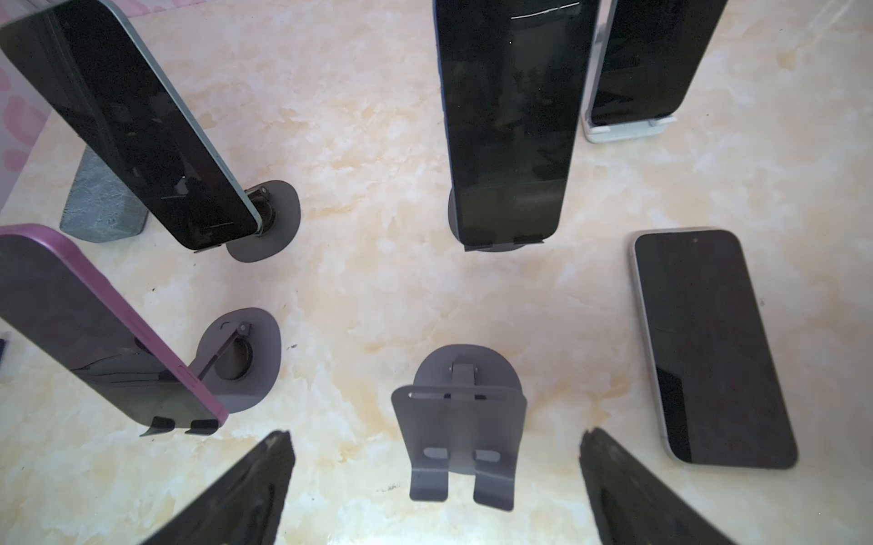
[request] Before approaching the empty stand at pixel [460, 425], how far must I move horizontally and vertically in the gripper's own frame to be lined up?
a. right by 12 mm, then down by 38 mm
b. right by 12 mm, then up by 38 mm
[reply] a
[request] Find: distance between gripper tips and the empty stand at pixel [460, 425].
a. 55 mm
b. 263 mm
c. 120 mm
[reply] a
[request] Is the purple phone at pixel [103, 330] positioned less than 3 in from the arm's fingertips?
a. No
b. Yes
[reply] a
